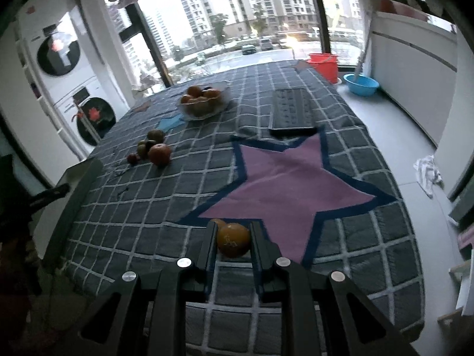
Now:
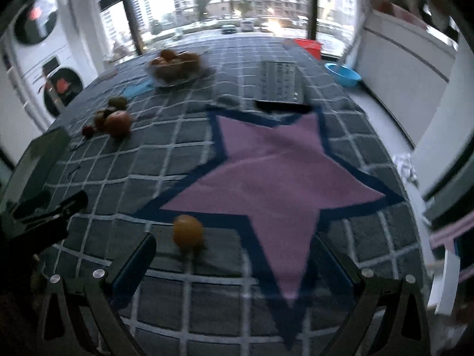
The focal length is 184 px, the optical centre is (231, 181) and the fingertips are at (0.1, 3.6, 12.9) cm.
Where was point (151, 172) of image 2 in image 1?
[190, 191]
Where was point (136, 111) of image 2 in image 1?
[173, 143]
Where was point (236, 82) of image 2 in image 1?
[255, 113]
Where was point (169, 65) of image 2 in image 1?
[197, 102]
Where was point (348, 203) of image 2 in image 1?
[341, 206]
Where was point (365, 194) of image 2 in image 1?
[357, 198]
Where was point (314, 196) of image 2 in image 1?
[313, 202]
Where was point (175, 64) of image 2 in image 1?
[202, 101]
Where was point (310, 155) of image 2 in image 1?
[312, 171]
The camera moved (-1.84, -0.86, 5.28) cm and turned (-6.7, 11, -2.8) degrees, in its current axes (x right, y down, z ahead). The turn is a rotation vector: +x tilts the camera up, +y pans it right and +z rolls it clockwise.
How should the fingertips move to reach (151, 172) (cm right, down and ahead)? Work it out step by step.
In image 1: (190, 191)
Lens distortion: small
Without the rotation = (190, 191) rotated by (6.7, -11, 2.8) degrees = (151, 166)
Shift in y = 166 − 172 = -6 px, too small to triangulate
Estimated depth ≈ 17.0 cm
Right of the camera ≈ -8.0 cm
Down from the camera ≈ -1.0 cm
From the fingertips = (right, down, depth) − fingertips = (-8.0, -1.0, 17.0) − (0.1, 3.6, 12.9) = (-8.1, -4.6, 4.1) cm
Between the fingers? no
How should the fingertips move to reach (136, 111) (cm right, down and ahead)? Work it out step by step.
In image 1: (173, 143)
Lens distortion: too large to triangulate
Estimated depth ≈ 24.7 cm
Right of the camera ≈ -15.1 cm
Down from the camera ≈ -11.1 cm
From the fingertips = (right, down, depth) − fingertips = (-15.1, -11.1, 24.7) − (0.1, 3.6, 12.9) = (-15.2, -14.7, 11.8) cm
Between the fingers? no
